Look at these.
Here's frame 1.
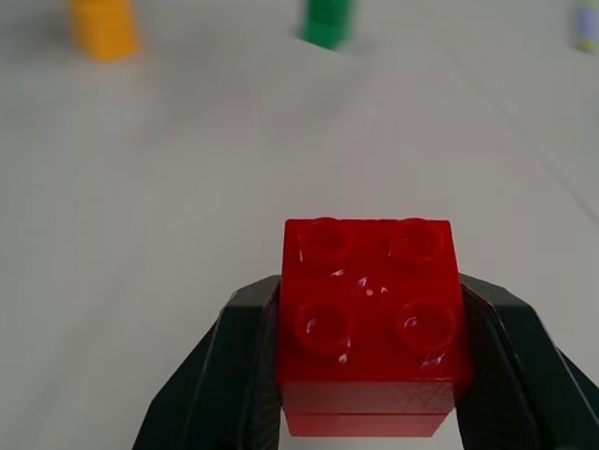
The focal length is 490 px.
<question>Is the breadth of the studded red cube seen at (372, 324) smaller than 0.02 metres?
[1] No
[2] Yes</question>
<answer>1</answer>
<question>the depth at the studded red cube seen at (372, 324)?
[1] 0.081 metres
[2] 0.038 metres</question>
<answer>1</answer>
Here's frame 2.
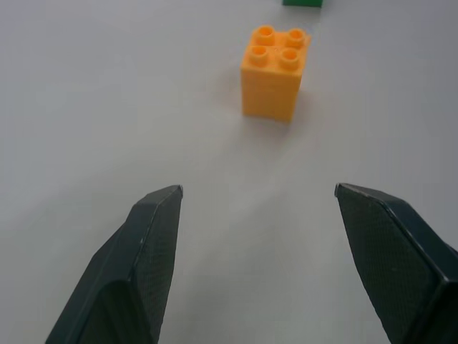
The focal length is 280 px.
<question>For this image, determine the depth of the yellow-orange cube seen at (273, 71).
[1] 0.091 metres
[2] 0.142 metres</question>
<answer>2</answer>
